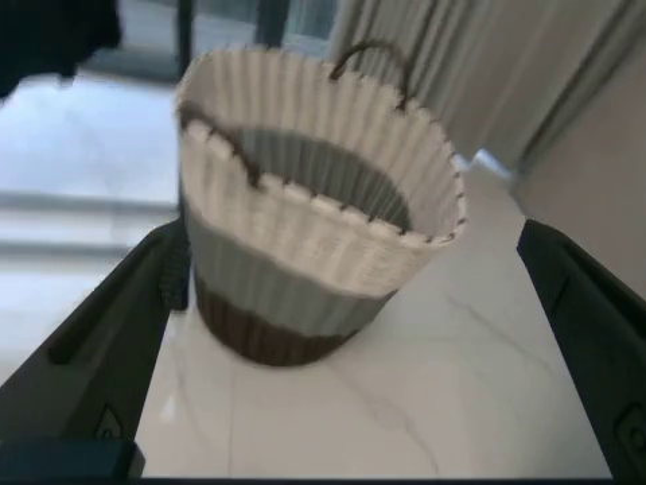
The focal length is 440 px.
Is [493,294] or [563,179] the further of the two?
[563,179]

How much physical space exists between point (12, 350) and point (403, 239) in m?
0.69

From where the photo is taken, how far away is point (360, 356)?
2.961 feet

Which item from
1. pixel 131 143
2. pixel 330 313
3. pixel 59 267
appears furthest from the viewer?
pixel 131 143

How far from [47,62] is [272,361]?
62.5cm

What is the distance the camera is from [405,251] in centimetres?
53.2

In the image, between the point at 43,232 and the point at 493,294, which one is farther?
the point at 493,294

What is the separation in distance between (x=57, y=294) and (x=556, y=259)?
902mm

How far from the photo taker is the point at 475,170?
1.52 meters

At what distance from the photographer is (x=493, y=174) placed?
1.54 metres

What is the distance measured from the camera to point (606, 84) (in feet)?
4.08

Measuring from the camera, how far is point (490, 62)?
131.6 cm

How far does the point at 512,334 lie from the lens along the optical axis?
3.405ft

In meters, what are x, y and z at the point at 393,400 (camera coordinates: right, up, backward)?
(0.137, -0.307, -0.847)

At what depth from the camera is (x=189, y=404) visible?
750 millimetres

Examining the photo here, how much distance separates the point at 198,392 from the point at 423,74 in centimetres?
103.3

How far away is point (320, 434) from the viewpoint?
30.25 inches

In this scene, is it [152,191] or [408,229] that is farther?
[152,191]

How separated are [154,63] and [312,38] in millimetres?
525

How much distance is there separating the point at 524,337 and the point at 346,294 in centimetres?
63.2

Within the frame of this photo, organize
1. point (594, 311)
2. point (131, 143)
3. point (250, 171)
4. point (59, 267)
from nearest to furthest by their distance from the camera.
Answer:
point (594, 311) → point (250, 171) → point (59, 267) → point (131, 143)

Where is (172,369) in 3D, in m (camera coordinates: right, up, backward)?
(-0.273, -0.231, -0.787)

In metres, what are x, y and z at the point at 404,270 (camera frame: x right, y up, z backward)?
(0.107, -0.036, -0.575)
